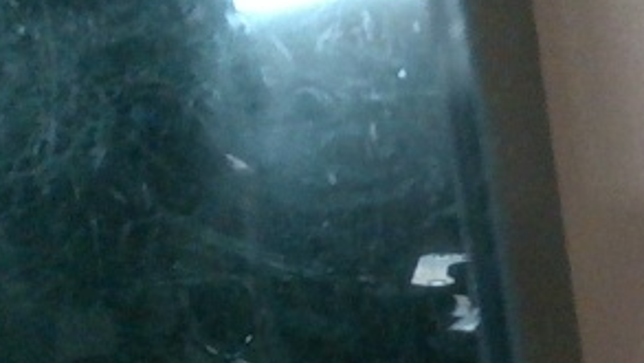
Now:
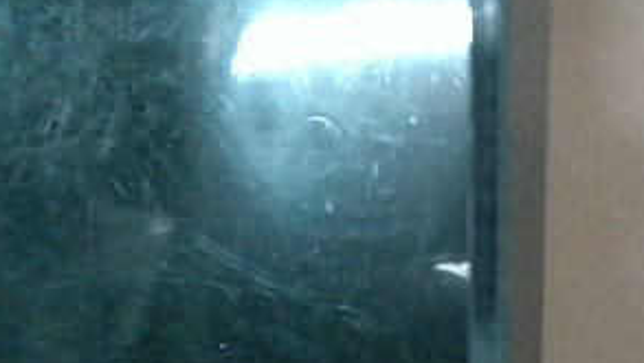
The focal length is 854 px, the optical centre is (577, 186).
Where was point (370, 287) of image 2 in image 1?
moved
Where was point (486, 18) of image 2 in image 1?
moved
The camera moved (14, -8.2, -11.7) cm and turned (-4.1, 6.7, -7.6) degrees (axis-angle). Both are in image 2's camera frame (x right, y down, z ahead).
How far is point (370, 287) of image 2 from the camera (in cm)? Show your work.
In image 1: it moved, so can't triangulate
Depth by eye ≈ 19.8 cm
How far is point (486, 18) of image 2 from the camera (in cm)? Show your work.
In image 1: it moved, so can't triangulate
Depth by eye ≈ 9.4 cm
